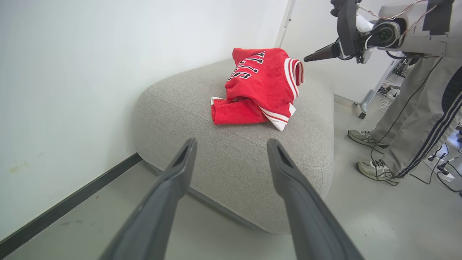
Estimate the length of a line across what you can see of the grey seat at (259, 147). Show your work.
Actual size ≈ 51.8 cm
Opposite edges: (134, 121), (333, 163)
Apparent size = sqrt((333 - 134)^2 + (163 - 121)^2) = 203 px
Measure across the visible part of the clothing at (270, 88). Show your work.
Actual size ≈ 16.4 cm
Opposite edges: (225, 83), (298, 91)
Apparent size = sqrt((298 - 225)^2 + (91 - 83)^2) = 73 px
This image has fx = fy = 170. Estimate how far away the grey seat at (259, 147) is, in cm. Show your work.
Distance from the camera = focal length * actual size / apparent size = 170 * 51.8 / 203 = 43.4 cm
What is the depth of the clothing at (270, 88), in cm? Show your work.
Distance from the camera = focal length * actual size / apparent size = 170 * 16.4 / 73 = 38.2 cm
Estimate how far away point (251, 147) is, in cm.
38.6
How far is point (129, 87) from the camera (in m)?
0.49
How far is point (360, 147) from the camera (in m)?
1.12
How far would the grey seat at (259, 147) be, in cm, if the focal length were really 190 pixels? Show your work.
Distance from the camera = focal length * actual size / apparent size = 190 * 51.8 / 203 = 48.5 cm
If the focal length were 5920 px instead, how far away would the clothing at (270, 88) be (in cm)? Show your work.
Distance from the camera = focal length * actual size / apparent size = 5920 * 16.4 / 73 = 1330.0 cm
